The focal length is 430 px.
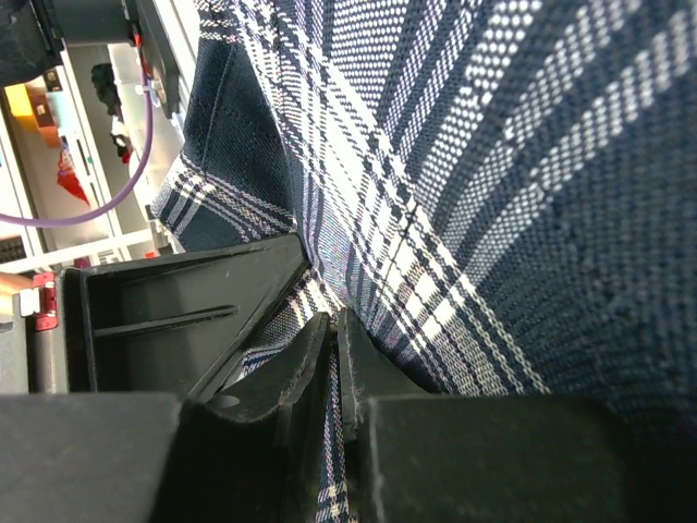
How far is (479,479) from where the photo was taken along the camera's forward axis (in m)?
0.032

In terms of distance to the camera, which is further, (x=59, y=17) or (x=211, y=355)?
(x=59, y=17)

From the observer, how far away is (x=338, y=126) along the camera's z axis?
101 mm

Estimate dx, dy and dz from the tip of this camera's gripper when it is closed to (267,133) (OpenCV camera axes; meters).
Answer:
(-0.024, -0.065, 0.009)

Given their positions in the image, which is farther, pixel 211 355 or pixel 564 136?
pixel 211 355

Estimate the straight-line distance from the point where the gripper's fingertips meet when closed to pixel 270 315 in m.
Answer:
0.031

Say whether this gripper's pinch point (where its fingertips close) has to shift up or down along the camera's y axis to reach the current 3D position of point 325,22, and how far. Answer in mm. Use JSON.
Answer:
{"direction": "up", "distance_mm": 67}

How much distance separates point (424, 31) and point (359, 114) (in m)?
0.027

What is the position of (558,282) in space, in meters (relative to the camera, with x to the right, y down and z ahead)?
(0.029, 0.003, 0.060)

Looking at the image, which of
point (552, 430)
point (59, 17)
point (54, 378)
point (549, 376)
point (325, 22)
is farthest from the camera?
point (59, 17)

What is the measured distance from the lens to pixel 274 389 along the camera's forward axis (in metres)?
0.086

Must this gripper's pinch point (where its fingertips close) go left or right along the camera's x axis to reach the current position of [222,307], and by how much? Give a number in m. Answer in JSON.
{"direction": "left", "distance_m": 0.042}

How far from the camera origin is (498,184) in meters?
0.064

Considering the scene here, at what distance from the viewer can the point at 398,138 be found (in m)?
0.083

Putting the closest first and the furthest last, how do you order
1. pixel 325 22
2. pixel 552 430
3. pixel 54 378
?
pixel 552 430 < pixel 325 22 < pixel 54 378

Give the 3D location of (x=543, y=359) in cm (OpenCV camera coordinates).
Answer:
(3.0, 1.5, 6.7)

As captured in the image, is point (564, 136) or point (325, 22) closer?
point (564, 136)

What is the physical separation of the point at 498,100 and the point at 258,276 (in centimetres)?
12.4

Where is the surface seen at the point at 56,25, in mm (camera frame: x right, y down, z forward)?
(-237, -189, 353)

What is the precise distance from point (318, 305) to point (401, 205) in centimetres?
8.0

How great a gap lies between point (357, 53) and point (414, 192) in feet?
0.093

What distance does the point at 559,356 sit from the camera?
6.4 centimetres

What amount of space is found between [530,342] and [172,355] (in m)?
0.131

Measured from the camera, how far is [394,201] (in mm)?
92

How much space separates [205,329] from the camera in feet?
0.530

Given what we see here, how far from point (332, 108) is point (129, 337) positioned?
116 millimetres

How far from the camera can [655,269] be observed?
47 millimetres
